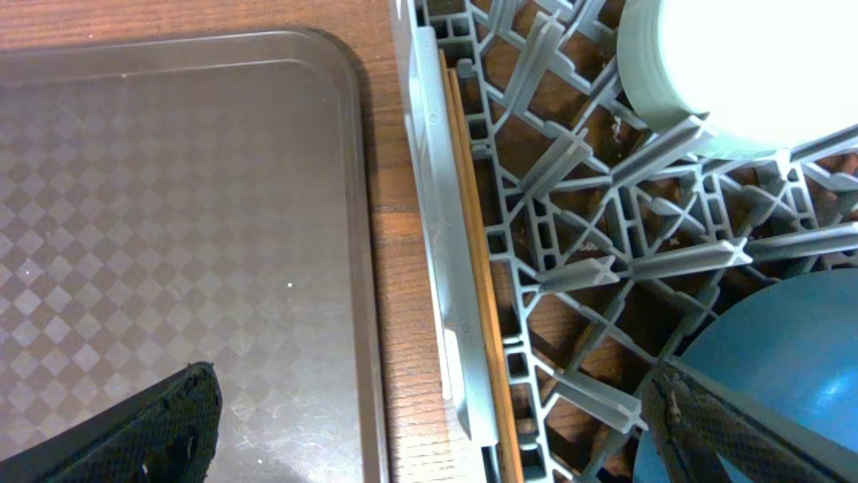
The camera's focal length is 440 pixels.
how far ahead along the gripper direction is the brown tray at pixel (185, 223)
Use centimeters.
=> 16.8 cm
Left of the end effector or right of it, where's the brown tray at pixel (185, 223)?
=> left
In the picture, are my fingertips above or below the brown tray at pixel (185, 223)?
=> below
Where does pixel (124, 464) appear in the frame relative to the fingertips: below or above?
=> below
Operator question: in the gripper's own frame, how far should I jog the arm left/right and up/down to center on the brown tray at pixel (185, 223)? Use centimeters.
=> left 14.5 cm and down 2.8 cm
